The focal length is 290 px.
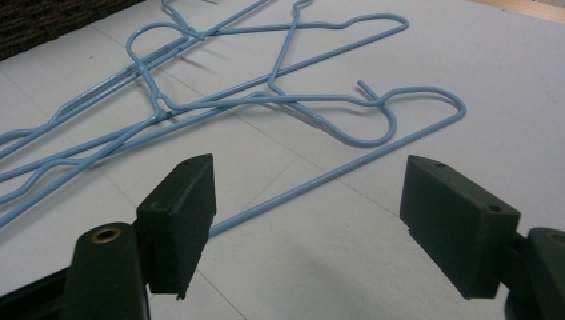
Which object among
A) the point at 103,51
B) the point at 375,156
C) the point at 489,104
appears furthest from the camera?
the point at 103,51

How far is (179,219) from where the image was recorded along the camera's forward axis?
69 millimetres

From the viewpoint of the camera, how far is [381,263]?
148 millimetres

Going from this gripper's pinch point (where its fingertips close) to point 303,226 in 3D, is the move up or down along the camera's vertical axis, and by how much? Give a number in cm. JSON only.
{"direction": "down", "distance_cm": 3.1}

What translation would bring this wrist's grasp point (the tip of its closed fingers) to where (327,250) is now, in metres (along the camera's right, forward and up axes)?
(0.015, 0.041, -0.041)

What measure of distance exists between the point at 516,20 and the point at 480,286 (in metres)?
0.343

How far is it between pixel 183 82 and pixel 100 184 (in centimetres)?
10.8

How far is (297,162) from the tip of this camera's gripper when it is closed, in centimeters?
7.8

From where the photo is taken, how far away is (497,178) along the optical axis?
17.9 centimetres

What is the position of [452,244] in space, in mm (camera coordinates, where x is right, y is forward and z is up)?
(46, 77, -23)

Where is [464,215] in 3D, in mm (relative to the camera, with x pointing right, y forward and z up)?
(46, 73, -14)

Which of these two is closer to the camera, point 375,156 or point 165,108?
point 375,156

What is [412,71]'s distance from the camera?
24.8 cm

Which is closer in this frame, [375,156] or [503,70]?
[375,156]

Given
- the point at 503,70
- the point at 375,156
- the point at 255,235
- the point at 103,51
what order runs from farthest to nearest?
1. the point at 103,51
2. the point at 503,70
3. the point at 375,156
4. the point at 255,235

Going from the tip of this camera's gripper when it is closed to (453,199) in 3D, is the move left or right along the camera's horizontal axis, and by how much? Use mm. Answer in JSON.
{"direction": "right", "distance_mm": 37}

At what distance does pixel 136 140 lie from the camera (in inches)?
7.96

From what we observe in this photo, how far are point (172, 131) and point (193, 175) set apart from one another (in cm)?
14.0

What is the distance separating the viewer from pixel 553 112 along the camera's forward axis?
8.39 inches

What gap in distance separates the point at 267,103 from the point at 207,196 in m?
0.147

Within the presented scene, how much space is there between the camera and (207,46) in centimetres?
28.0

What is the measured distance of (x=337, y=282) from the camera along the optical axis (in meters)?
0.143

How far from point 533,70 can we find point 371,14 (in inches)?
6.23

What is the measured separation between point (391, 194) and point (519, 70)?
184 mm

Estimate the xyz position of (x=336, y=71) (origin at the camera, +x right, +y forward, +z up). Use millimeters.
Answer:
(47, 251, 76)

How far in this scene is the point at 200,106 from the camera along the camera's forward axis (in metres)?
0.222
